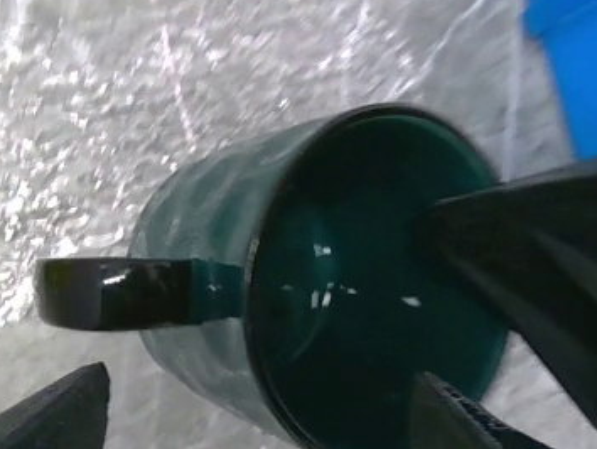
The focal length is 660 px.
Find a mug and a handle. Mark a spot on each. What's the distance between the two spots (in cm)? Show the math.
Mug: pixel (370, 301), depth ≈ 21.1 cm
Handle: pixel (127, 287), depth ≈ 13.8 cm
Difference in the image plane ≈ 6.0 cm
Depth difference = 21.1 - 13.8 = 7.3 cm
Distance = √(difference in the image plane² + depth difference²) = √(6.0² + 7.3²) = 9.4 cm
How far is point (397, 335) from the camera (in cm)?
20.4
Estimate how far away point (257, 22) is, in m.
0.318
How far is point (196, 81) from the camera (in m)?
0.306
